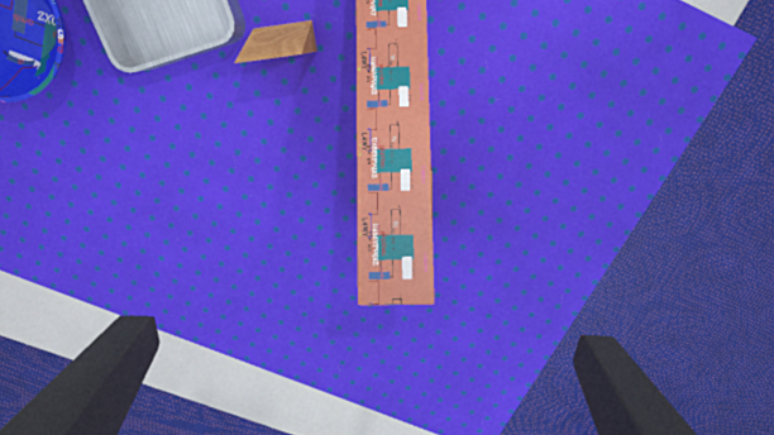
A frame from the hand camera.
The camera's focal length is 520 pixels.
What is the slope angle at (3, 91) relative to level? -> 62 deg
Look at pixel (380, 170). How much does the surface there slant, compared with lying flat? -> 29 deg
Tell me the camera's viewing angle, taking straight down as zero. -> 19 deg
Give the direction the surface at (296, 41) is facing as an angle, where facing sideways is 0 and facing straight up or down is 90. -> 19 deg
